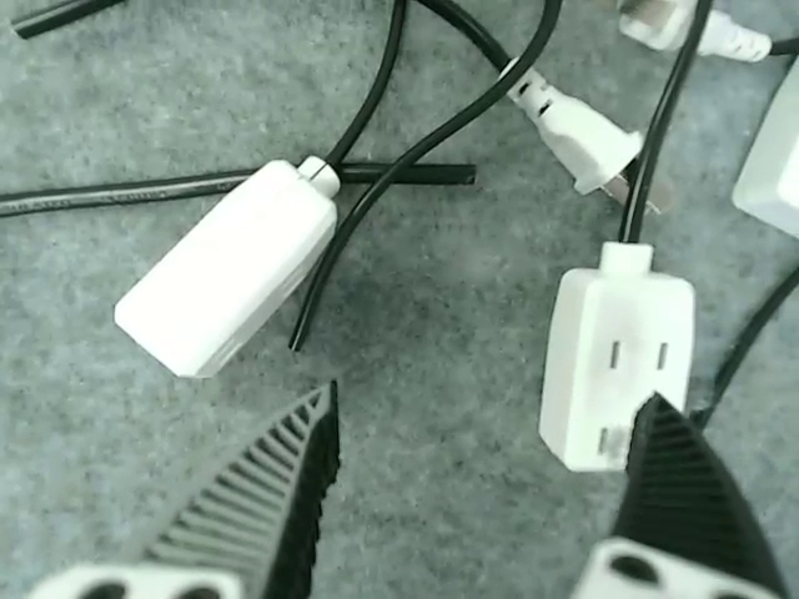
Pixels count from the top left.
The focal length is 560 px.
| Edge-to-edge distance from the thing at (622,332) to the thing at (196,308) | 6.0 centimetres |
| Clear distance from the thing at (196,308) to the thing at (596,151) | 5.1 centimetres |
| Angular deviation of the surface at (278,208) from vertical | 77 degrees |
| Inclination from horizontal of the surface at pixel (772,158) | 90 degrees |
